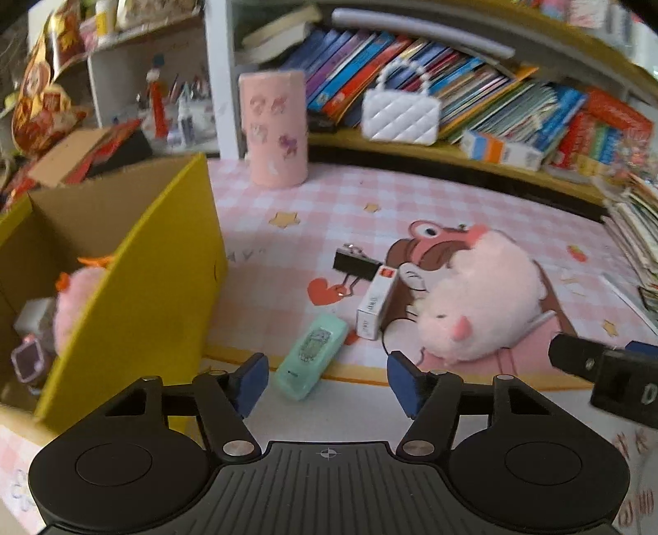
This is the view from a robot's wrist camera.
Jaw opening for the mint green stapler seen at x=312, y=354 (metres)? roughly 0.027 metres
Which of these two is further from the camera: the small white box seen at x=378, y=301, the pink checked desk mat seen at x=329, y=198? The pink checked desk mat, it's more distant.
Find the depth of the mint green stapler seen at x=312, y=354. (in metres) The depth is 0.205 metres.
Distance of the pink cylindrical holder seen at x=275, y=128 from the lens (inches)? Somewhere near 14.0 inches.
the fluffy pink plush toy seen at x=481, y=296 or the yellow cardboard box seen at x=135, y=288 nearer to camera That's the yellow cardboard box.
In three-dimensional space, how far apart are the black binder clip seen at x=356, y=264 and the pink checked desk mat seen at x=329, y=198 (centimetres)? The distance is about 15.5 centimetres.
